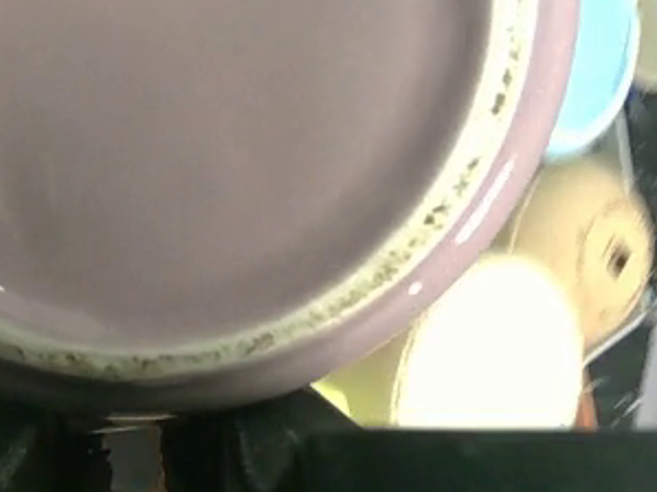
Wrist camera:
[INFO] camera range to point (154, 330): 80 millimeters
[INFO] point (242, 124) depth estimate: 80 millimeters
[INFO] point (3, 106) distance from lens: 76 millimeters
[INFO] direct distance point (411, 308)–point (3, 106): 43 millimeters
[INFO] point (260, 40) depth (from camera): 79 millimeters
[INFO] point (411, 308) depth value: 85 millimeters
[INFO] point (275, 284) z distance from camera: 81 millimeters
